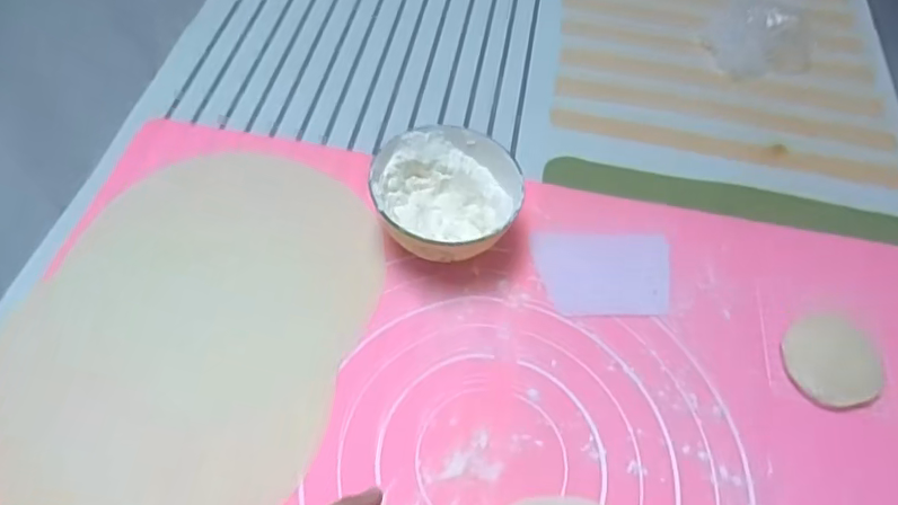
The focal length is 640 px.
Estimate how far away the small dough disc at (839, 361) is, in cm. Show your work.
Opposite edges: (782, 361), (882, 361)
Actual span ≈ 7.5 cm
Apparent span = 882 - 782 = 100 px
Depth = focal length * actual span / apparent span = 640 * 7.5 / 100 = 48.0 cm
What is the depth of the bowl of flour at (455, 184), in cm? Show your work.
Opposite edges: (369, 193), (525, 193)
Actual span ≈ 12.4 cm
Apparent span = 525 - 369 = 156 px
Depth = focal length * actual span / apparent span = 640 * 12.4 / 156 = 50.9 cm
